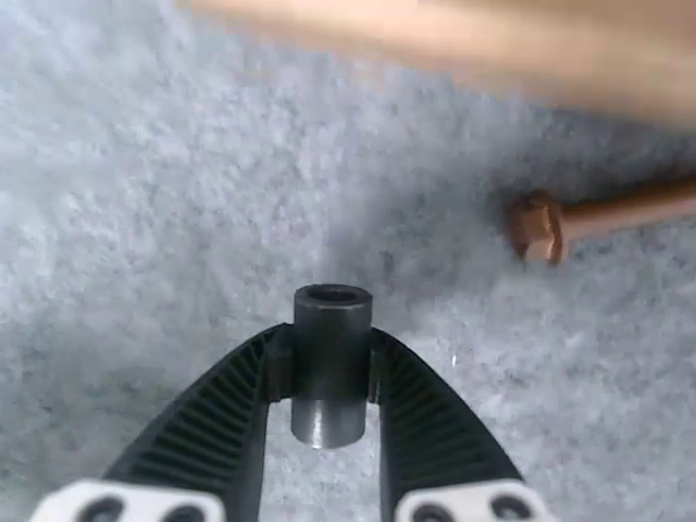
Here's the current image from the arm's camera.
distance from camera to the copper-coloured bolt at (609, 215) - 112 mm
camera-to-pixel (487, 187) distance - 125 mm
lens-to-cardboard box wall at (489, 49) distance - 113 mm
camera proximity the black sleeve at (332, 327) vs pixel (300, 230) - the black sleeve at (332, 327)
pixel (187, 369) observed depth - 147 mm
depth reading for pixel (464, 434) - 92 mm
